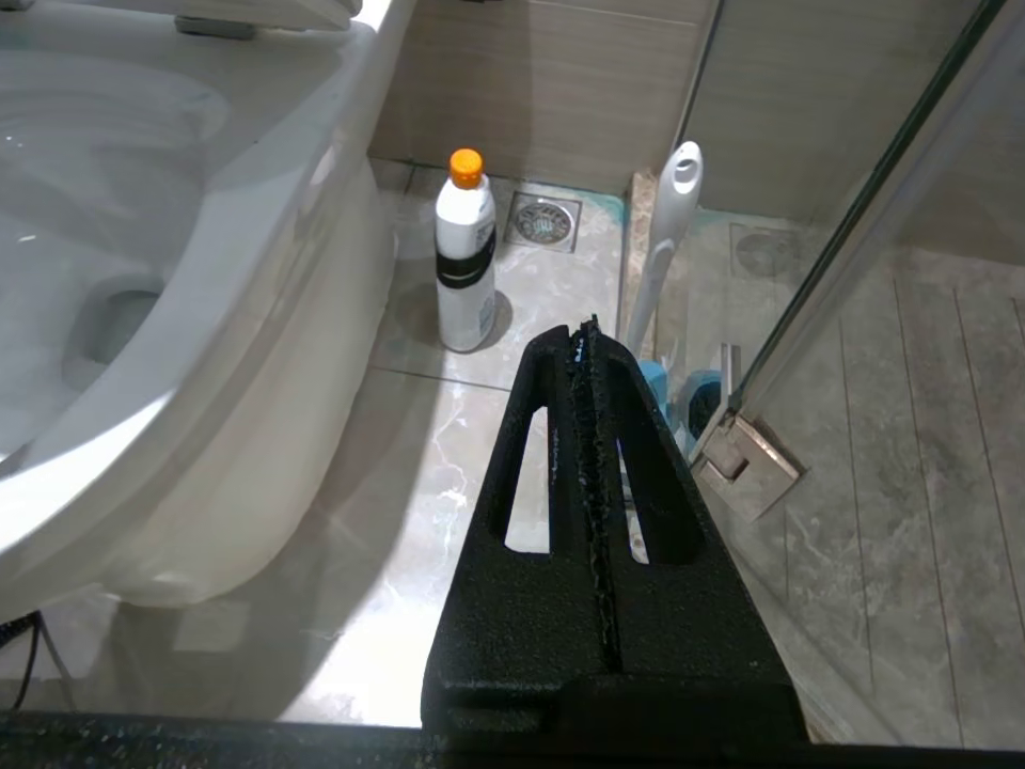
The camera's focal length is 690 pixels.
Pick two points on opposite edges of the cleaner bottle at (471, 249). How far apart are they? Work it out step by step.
Physical size ≈ 6.1 cm
Opposite edges: (437, 249), (494, 249)
Size in pixels = 494 - 437 = 57 px
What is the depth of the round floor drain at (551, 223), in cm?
94.9
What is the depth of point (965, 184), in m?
0.27
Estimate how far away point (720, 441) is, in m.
0.46
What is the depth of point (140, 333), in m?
0.37
